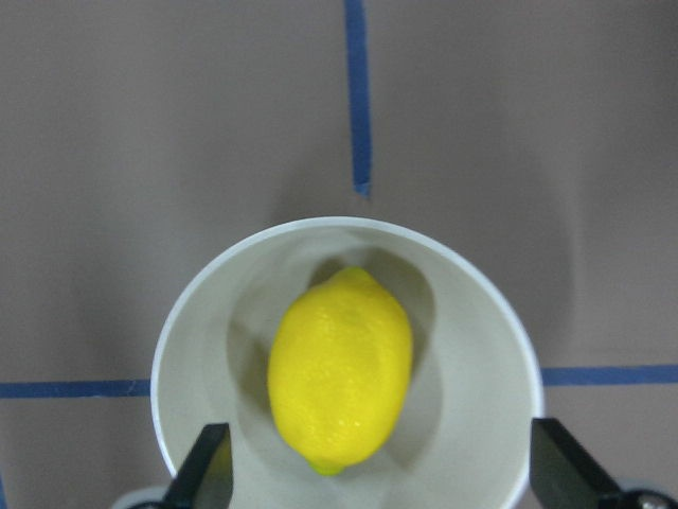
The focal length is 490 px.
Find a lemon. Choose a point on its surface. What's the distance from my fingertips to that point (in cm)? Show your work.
Where the fingertips would meet: at (377, 432), depth ≈ 16.0 cm
Lemon: at (340, 363), depth ≈ 19.7 cm
Forward = object depth - fingertip depth = 19.7 - 16.0 = 3.7 cm
Right of the fingertips ≈ -1.2 cm
Down from the fingertips ≈ -1.4 cm
Distance = √(forward² + right² + down²) = √(3.7² + (-1.2)² + (-1.4)²) = 4.1 cm
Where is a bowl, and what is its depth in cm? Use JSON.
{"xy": [456, 451], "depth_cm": 22.5}
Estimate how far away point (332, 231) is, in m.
0.186
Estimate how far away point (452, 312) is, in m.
0.227
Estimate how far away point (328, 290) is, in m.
0.208
